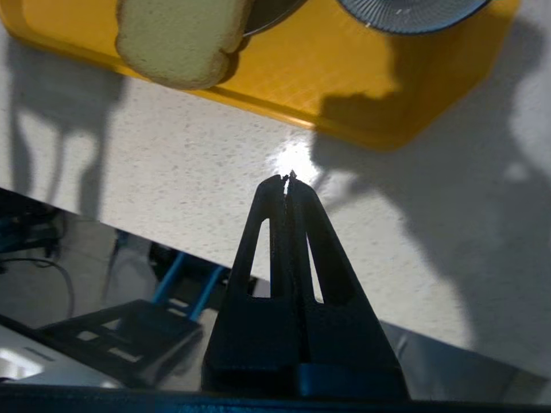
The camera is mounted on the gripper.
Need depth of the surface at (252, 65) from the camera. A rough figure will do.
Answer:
About 30 centimeters
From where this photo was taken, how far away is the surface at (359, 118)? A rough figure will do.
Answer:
About 30 centimeters
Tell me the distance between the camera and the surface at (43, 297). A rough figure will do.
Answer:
About 136 centimeters
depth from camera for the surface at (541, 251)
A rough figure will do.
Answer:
About 30 centimeters
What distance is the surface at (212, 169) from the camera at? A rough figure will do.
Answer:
About 33 centimeters
